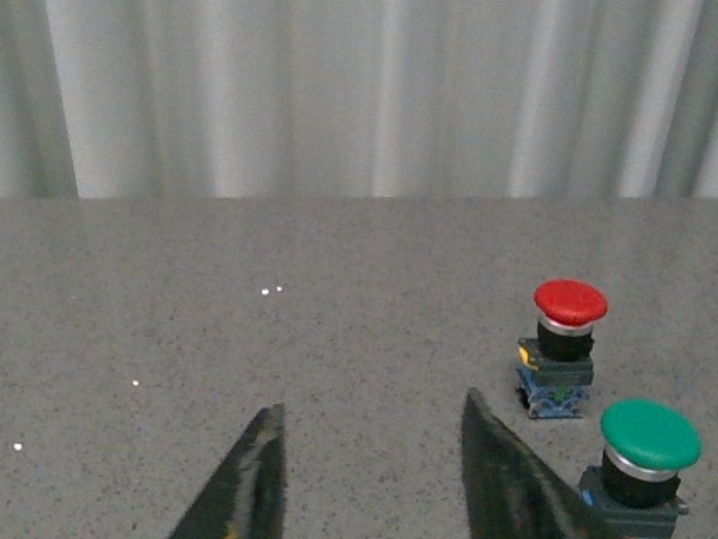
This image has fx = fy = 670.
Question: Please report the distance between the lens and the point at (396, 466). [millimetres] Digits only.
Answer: 355

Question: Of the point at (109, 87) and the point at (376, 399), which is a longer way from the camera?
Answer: point at (109, 87)

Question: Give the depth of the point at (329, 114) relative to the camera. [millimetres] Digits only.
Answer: 641

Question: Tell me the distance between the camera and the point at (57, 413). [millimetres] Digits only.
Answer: 377

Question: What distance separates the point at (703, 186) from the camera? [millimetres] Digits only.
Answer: 708

